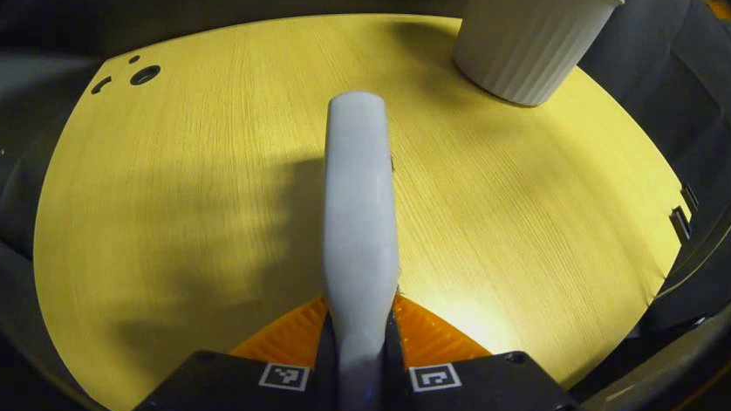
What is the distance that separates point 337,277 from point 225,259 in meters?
0.129

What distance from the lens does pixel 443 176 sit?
0.839 feet

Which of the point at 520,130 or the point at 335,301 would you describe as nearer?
the point at 335,301

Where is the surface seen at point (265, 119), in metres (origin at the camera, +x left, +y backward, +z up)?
(0.102, -0.259, 0.097)

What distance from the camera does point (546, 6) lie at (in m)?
0.171

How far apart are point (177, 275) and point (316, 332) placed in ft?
0.480

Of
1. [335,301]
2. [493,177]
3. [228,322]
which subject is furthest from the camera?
[493,177]

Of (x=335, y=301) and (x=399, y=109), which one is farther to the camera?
(x=399, y=109)

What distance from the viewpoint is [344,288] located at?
10.7 centimetres

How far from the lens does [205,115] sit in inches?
9.87

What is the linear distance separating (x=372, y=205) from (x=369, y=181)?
13 mm

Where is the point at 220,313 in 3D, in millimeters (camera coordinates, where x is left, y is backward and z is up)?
(105, -173, -95)

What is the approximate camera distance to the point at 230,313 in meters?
0.175

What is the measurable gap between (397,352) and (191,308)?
165 mm

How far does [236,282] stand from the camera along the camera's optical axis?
0.187 meters

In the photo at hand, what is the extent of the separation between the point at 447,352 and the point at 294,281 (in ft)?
0.438

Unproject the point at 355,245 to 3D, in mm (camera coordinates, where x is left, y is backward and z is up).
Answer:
(4, -112, -19)

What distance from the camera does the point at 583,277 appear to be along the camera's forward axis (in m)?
0.224

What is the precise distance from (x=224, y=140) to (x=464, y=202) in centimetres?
23.9

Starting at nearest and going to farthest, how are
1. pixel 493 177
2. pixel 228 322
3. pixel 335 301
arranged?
pixel 335 301 < pixel 228 322 < pixel 493 177

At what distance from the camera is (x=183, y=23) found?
0.288 m

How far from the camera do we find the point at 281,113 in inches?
10.41
